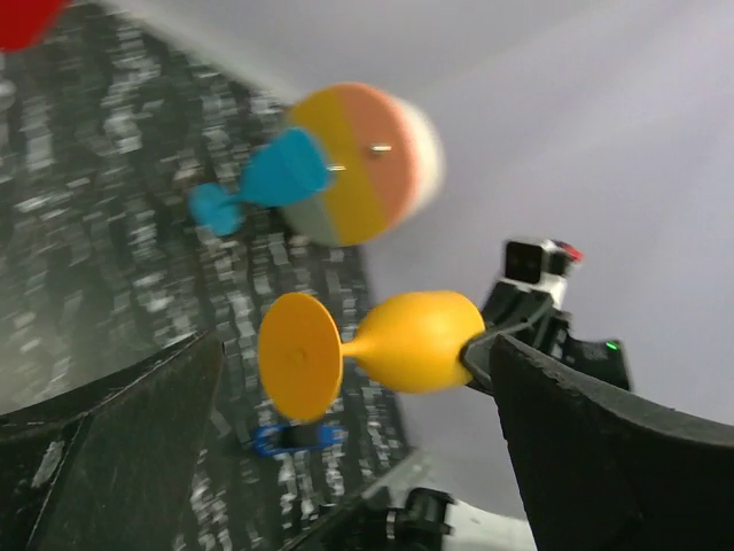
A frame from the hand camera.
- Estimate the camera's range to point (530, 46). I need it in mm.
- 870 mm
- Estimate the distance between the camera and point (192, 250). I need it in mm.
- 557 mm
- How far off is point (251, 87) from whoever took this picture? I need it in mm.
- 771 mm
- Hey, which is nearer the camera, point (508, 106) or point (189, 119)?
- point (189, 119)
- What's the depth to point (525, 290)? I need it in mm.
- 411 mm
